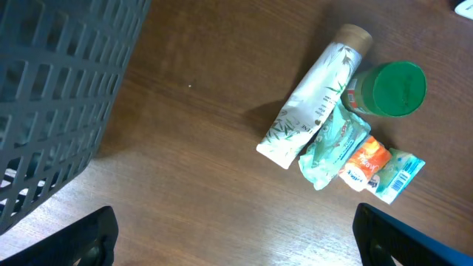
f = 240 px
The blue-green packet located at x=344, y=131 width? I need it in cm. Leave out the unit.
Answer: 6
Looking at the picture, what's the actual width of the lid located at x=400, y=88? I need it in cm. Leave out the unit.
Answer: 6
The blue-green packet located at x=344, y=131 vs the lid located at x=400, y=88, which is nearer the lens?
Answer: lid
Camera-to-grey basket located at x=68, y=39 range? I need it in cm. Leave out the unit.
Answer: 17
